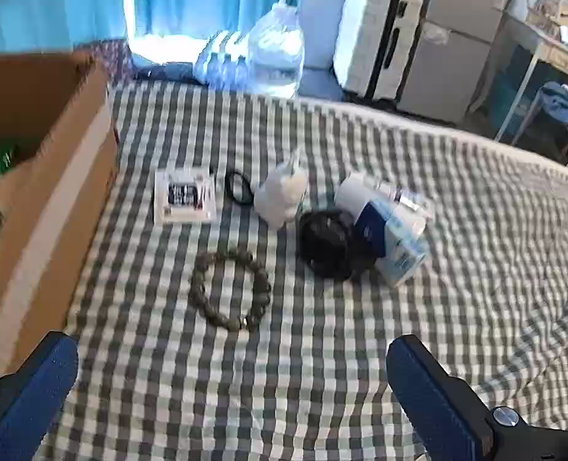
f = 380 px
> From this vantage point, how far off is the blue-and-white pack at pixel (393, 232) (cm)?
32.0 centimetres
> Is the checked cloth at pixel (307, 422) farther from the camera than pixel (410, 315), or is it the other way around?
Pixel (410, 315)
> Give me the direct distance from the blue-and-white pack at pixel (393, 232) to the checked cloth at pixel (307, 422). I need it in cm.
17.2 centimetres
> How far back from the lens is pixel (70, 182) (cm)?
23.4 centimetres
> Find the real distance, not the image one, between pixel (342, 458) and pixel (540, 339). I need it in cm.
25.2 centimetres
> Guess how far pixel (423, 428) is from the lens. I need it in cm.
8.2 centimetres
> Depth difference? pixel (540, 339) vs. pixel (68, 133). I need it in cm.
10.0 centimetres
> At what distance from the camera does pixel (342, 458) appear (cm)?
24.1 centimetres
